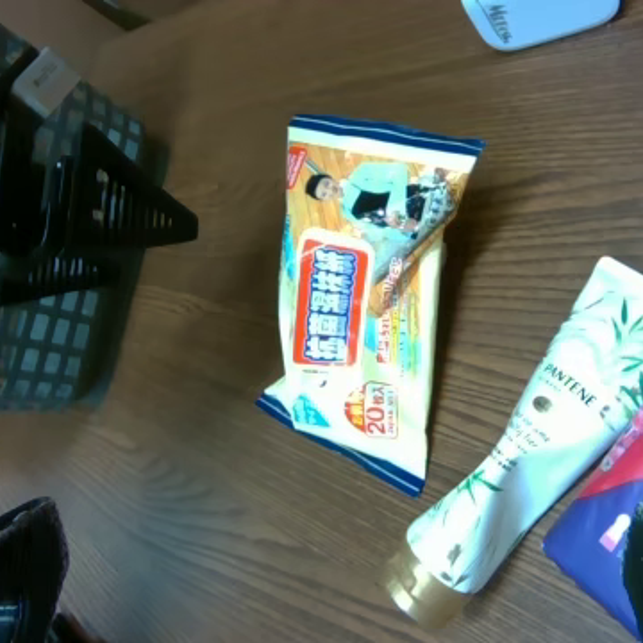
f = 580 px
### Q: how far are the fingertips from the snack bag at (375, 172)? Use centimeters. Format: JSON
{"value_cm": 27.8}

